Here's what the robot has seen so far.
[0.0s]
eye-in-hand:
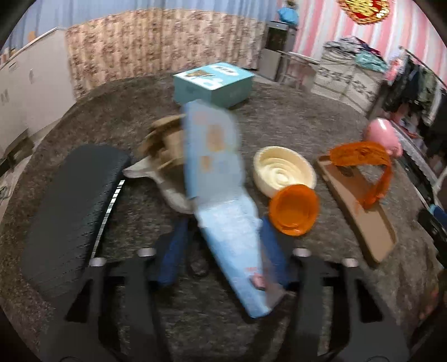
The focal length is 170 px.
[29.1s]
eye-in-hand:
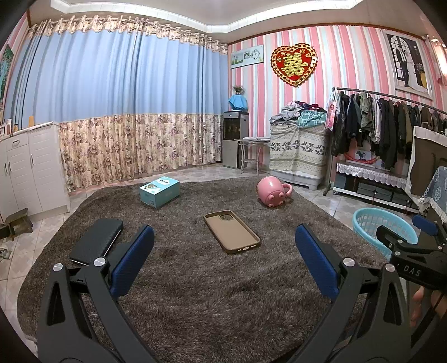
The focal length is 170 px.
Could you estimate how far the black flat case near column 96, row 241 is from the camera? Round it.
The picture puts the black flat case near column 96, row 241 at a depth of 26 cm.
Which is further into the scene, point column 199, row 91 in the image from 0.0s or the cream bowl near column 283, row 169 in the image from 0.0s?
Comparing the cream bowl near column 283, row 169 in the image from 0.0s and point column 199, row 91 in the image from 0.0s, the more distant object is point column 199, row 91 in the image from 0.0s.
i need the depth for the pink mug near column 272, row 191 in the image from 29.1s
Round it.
The camera is separated from the pink mug near column 272, row 191 in the image from 29.1s by 46 cm.
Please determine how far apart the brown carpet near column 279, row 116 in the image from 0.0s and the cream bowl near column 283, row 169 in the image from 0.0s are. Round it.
A string stretched from the brown carpet near column 279, row 116 in the image from 0.0s to the cream bowl near column 283, row 169 in the image from 0.0s would measure 13 cm.
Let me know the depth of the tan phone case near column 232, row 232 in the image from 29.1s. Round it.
The tan phone case near column 232, row 232 in the image from 29.1s sits 36 cm from the camera.
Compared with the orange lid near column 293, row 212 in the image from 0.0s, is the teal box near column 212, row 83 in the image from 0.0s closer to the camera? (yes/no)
no
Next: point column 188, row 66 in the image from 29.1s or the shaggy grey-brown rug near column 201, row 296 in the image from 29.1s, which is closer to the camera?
Comparing point column 188, row 66 in the image from 29.1s with the shaggy grey-brown rug near column 201, row 296 in the image from 29.1s, the nearer to the camera is the shaggy grey-brown rug near column 201, row 296 in the image from 29.1s.
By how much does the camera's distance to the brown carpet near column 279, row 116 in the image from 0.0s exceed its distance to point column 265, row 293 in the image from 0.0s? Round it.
The camera's distance to the brown carpet near column 279, row 116 in the image from 0.0s is greater than its distance to point column 265, row 293 in the image from 0.0s by 17 cm.
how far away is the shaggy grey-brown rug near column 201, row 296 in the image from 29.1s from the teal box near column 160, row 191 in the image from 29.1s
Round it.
The straight-line distance between the teal box near column 160, row 191 in the image from 29.1s and the shaggy grey-brown rug near column 201, row 296 in the image from 29.1s is 32 cm.
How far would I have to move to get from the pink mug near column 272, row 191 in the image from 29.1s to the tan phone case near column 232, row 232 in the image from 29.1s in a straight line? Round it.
The Euclidean distance from the pink mug near column 272, row 191 in the image from 29.1s to the tan phone case near column 232, row 232 in the image from 29.1s measures 17 cm.
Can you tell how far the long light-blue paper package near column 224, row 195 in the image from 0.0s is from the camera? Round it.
Relative to the camera, the long light-blue paper package near column 224, row 195 in the image from 0.0s sits at a depth of 11 cm.
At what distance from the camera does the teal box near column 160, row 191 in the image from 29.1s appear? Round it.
The teal box near column 160, row 191 in the image from 29.1s has a depth from the camera of 46 cm.
